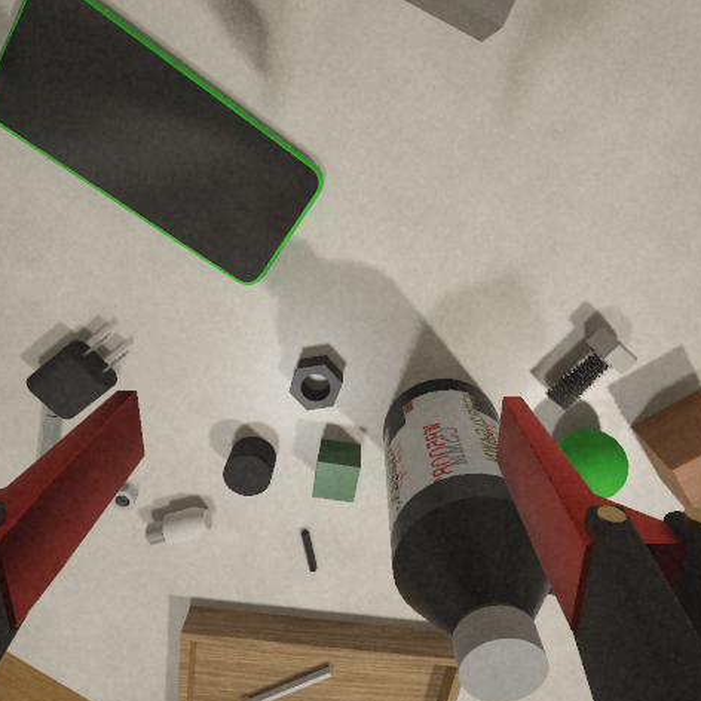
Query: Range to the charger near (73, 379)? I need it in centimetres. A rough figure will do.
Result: Roughly 29cm.
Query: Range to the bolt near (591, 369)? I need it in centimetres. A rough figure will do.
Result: Roughly 29cm.
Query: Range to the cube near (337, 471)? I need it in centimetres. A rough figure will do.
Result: Roughly 31cm.
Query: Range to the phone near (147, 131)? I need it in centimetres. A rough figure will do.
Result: Roughly 26cm.
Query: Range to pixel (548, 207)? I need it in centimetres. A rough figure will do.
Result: Roughly 27cm.
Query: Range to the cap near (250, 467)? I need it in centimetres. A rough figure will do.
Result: Roughly 31cm.
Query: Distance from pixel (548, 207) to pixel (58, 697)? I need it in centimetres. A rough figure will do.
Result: ~208cm
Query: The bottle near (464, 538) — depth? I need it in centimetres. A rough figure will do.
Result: 20cm from the camera.
